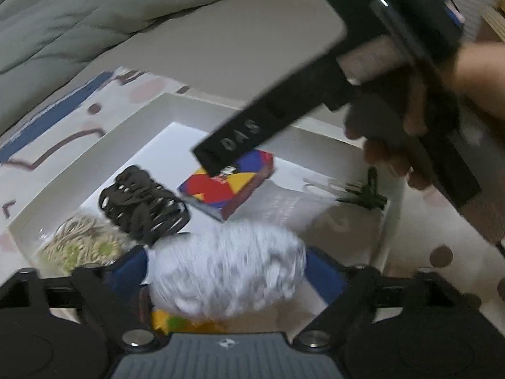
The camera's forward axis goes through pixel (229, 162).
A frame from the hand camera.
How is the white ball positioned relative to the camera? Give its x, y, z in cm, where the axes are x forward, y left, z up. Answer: (12.8, -0.5, -3.9)
